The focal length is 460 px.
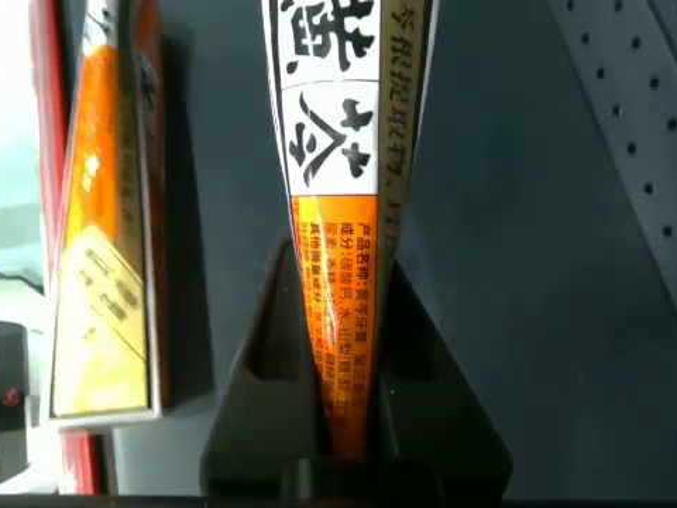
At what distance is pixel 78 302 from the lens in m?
0.145

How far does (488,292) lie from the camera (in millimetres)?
248

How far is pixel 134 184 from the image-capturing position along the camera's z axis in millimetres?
164

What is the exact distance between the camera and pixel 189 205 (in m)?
0.222

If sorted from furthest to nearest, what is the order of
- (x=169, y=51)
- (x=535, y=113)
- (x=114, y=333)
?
1. (x=535, y=113)
2. (x=169, y=51)
3. (x=114, y=333)

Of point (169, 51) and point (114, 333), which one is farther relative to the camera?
point (169, 51)

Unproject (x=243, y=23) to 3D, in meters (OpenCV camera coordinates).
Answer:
(-0.057, -0.137, 0.270)

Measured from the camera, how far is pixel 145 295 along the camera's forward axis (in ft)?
0.510

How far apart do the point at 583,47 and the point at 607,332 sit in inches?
6.84

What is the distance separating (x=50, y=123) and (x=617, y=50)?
310 millimetres

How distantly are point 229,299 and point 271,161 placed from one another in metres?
0.075

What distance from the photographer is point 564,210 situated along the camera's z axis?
0.272m

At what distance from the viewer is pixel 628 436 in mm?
240

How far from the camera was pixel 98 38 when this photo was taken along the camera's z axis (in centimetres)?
16.6

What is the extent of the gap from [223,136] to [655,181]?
234 mm

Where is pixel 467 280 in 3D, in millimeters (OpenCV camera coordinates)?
(66, 14, 248)

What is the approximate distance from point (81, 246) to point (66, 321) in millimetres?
25

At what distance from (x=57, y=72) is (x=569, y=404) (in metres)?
0.306

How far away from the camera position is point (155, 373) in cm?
15.0

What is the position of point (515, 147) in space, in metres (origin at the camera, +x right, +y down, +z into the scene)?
(0.105, -0.063, 0.286)

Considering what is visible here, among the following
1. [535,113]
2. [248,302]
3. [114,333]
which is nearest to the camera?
[114,333]

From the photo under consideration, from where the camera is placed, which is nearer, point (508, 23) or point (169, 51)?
point (169, 51)

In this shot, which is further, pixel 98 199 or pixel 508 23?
pixel 508 23
